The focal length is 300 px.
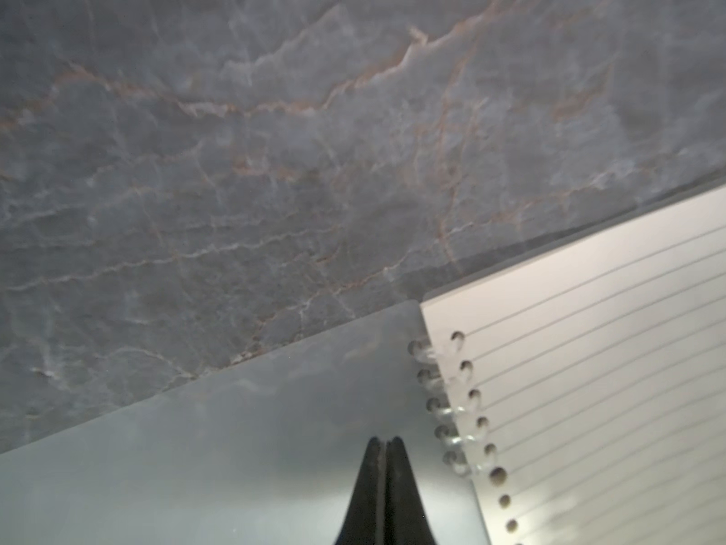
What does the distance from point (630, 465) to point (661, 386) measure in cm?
3.0

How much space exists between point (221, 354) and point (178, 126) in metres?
0.066

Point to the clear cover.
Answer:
(189, 448)

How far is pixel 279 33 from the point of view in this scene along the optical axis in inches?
3.74

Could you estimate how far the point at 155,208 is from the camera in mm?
98

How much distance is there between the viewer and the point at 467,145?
99 mm

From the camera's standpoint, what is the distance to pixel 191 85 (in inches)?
3.76

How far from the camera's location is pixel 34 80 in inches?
3.71

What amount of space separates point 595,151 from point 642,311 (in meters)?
0.056

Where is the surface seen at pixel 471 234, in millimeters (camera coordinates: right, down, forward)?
(37, -12, 101)

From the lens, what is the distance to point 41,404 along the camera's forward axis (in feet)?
0.331

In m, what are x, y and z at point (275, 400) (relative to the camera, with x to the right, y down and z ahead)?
(-0.028, 0.040, 0.103)

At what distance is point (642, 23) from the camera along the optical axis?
98mm

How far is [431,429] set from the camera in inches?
4.16

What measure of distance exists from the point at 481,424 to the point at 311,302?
71 millimetres
